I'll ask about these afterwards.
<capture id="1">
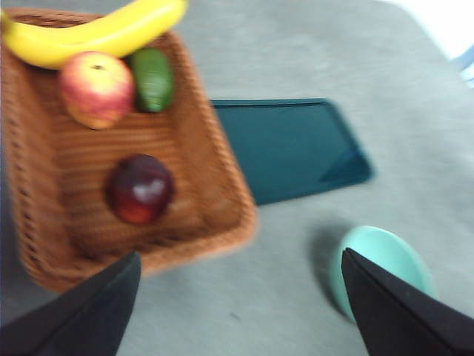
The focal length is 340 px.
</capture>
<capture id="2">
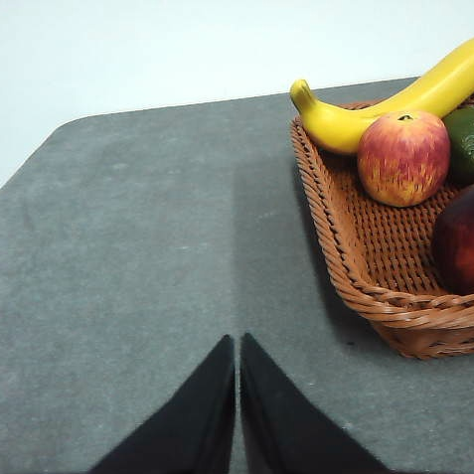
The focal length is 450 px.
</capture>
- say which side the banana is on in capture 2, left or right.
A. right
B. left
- A
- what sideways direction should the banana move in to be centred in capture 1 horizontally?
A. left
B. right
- B
